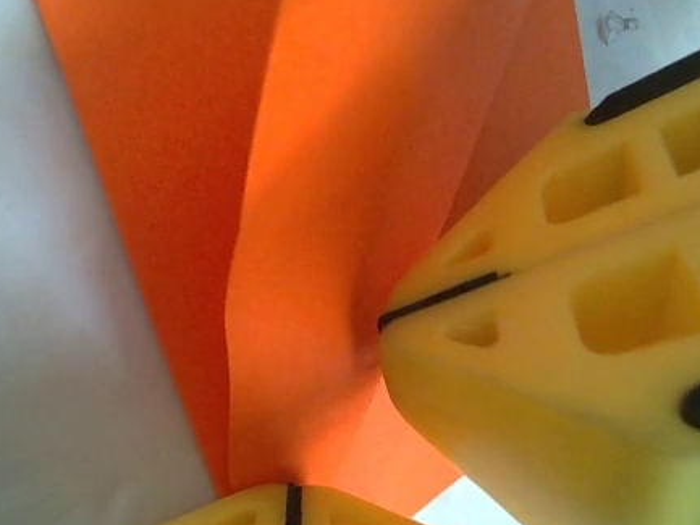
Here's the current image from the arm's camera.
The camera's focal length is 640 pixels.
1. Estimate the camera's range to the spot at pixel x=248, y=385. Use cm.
7.7cm.
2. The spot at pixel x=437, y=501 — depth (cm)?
11.5cm.
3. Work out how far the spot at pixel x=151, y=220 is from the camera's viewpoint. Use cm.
7.4cm.
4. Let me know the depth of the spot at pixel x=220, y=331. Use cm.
7.8cm.
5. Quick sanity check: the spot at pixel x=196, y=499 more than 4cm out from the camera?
Yes.
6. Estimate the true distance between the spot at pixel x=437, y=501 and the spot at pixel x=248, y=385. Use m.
0.055m.
